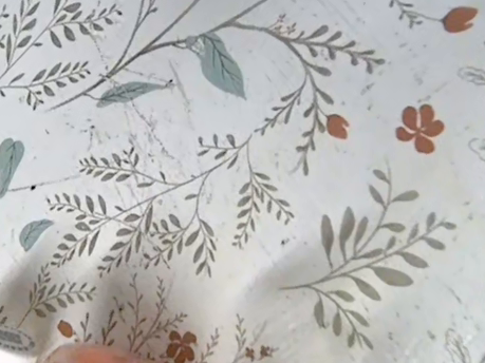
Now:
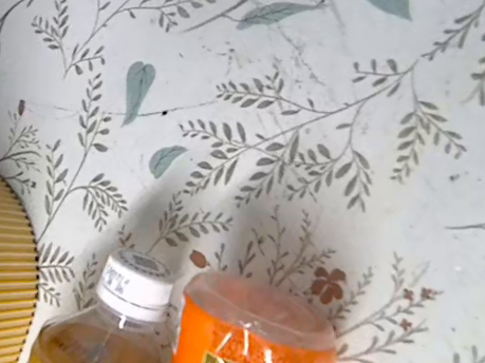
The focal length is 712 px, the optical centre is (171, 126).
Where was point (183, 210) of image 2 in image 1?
[51, 281]
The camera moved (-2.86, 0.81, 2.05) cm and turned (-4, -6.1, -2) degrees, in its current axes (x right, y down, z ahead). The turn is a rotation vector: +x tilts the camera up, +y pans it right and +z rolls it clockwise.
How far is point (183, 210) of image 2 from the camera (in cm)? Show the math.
Same point in image 1: (51, 281)
Lens distortion: small, but non-square pixels can throw off triangulation
Depth ≈ 33.1 cm
